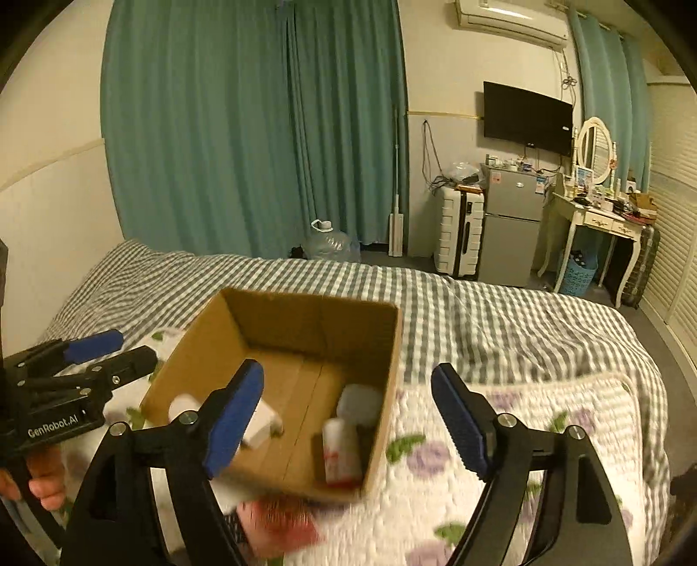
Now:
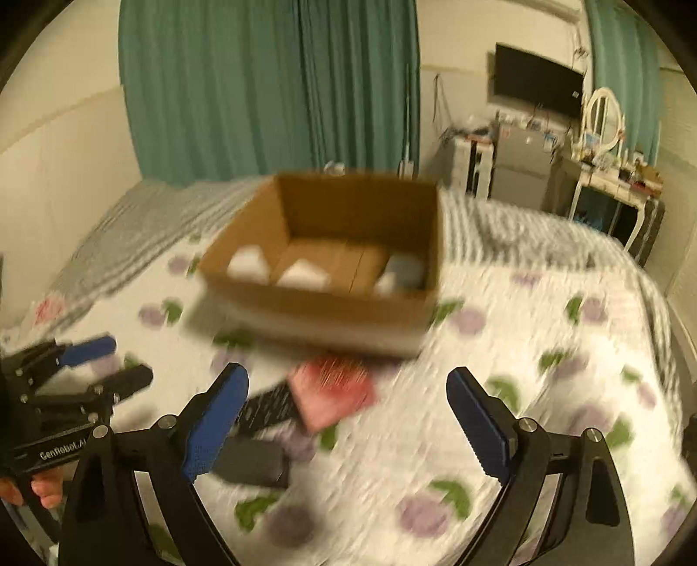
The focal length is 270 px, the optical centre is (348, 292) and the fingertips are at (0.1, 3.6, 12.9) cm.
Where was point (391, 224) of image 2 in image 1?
[349, 346]
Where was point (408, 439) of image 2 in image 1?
out of view
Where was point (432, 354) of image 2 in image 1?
[381, 499]
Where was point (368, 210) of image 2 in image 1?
[324, 332]
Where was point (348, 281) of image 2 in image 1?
[300, 413]
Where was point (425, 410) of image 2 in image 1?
[368, 552]
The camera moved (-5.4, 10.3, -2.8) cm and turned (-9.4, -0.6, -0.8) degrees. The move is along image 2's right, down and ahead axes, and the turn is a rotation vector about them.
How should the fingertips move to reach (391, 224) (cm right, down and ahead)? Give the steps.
In image 1: (349, 346)
Lens distortion: small
Corrected for the turn = (349, 346) rotated by (9.4, 0.6, 0.8) degrees = (351, 301)
Shift in y = 301 - 224 = 77 px
Pixels from centre = 301 - 292 = 9 px
Depth = (focal length · move down - pixels from centre · move ahead) / shift = (270 · 10.3 - 9 · (-2.8)) / 77 = (2781 - (-25.2)) / 77 = 2806.2 / 77 = 36.4 cm
Right of the camera ≈ 6.0 cm
Down from the camera ≈ -9.4 cm
Offset = (right, down, depth) - fingertips = (6.0, -9.4, 36.4) - (0.1, 3.6, 12.9) = (5.9, -13.0, 23.5) cm
If I closed now, would that point be between the fingertips? no
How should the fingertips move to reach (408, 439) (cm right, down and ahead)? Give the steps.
In image 1: out of view, so can't triangulate
Depth by eye ≈ 20.6 cm
Right of the camera ≈ 5.3 cm
Down from the camera ≈ 12.9 cm
Offset = (right, down, depth) - fingertips = (5.3, 12.9, 20.6) - (0.1, 3.6, 12.9) = (5.2, 9.3, 7.7) cm
If I closed now, would that point be between the fingertips? no
